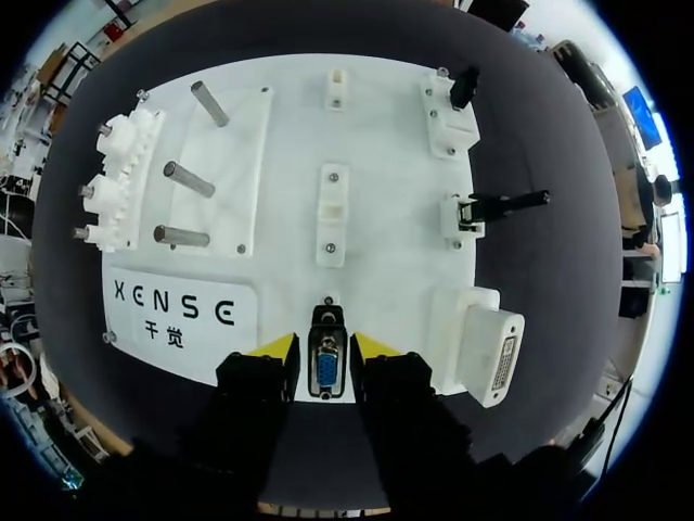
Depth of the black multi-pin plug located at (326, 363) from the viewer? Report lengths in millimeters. 82
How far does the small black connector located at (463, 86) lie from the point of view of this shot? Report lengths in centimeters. 9.1
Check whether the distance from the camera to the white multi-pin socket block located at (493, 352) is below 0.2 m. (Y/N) Y
